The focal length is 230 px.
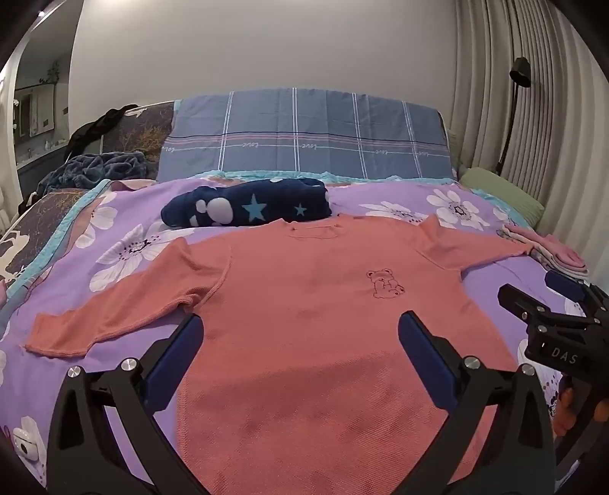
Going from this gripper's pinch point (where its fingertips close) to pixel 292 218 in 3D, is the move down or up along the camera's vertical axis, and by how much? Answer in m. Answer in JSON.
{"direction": "up", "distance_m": 0.093}

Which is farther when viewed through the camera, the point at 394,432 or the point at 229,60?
the point at 229,60

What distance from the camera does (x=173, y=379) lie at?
6.9cm

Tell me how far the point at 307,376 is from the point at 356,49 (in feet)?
4.97

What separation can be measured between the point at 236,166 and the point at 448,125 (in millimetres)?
1475

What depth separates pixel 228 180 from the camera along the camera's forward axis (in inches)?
30.25

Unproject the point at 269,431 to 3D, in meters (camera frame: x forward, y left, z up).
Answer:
(0.146, 0.027, -0.150)

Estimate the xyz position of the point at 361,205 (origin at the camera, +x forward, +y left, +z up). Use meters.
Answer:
(0.542, -0.143, 0.099)

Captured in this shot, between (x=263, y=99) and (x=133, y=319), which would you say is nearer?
(x=133, y=319)

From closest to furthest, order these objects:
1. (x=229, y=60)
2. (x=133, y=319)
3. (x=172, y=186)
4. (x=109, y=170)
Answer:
1. (x=133, y=319)
2. (x=172, y=186)
3. (x=109, y=170)
4. (x=229, y=60)

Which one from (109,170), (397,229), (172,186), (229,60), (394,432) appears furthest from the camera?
(229,60)

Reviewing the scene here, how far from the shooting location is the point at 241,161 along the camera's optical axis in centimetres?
87.3

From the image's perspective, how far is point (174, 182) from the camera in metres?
0.64

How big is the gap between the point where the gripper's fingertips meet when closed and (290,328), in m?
0.13

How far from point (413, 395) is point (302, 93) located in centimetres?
118.7

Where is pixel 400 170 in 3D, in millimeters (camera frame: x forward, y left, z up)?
(1023, -479, 374)

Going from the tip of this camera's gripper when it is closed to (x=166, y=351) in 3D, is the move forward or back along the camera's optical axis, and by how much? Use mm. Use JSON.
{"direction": "back", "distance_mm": 60}

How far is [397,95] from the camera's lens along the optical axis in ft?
3.71

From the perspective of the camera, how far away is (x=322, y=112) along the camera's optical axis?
972mm

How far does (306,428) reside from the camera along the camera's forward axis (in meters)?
0.15

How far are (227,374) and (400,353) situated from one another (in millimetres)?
176

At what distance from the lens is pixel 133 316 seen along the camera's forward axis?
9.23 inches

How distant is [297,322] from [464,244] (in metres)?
0.36

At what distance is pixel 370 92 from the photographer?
3.652 feet

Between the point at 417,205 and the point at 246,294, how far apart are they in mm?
578

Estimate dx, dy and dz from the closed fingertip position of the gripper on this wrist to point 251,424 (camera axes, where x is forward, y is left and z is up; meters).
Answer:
(0.020, 0.041, -0.112)

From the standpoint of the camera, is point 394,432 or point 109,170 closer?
point 394,432
